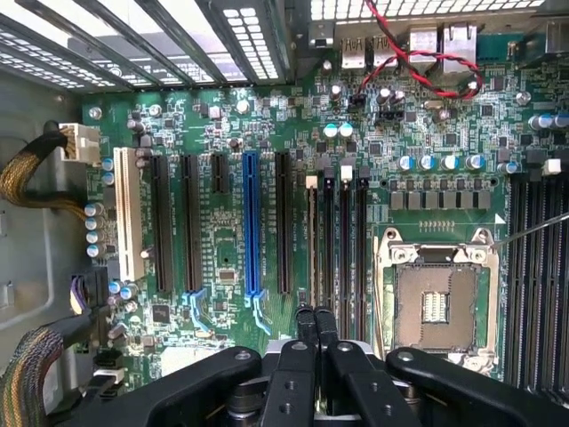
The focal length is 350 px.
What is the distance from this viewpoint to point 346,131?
21.1 centimetres

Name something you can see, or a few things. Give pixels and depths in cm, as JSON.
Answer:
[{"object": "bare processor socket", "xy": [436, 298], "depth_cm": 22.1}]

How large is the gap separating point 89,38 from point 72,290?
0.467 ft

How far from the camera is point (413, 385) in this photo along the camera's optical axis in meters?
0.095

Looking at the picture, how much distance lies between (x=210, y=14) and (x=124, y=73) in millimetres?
93

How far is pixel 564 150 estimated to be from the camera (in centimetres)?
20.2

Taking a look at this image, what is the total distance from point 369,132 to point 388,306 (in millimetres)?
111

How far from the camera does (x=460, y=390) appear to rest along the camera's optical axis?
0.282ft

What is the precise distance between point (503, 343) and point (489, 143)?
127mm

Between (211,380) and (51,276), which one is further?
(51,276)

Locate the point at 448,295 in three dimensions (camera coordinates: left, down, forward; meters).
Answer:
(-0.104, 0.050, 0.220)

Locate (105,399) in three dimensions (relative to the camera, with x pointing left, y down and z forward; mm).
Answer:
(126, 129, 245)

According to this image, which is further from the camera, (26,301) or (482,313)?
(482,313)

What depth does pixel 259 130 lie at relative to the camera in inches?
8.81

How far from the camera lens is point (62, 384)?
0.230m

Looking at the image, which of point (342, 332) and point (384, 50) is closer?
point (384, 50)

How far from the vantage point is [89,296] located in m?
0.222

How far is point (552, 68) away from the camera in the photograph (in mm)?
206
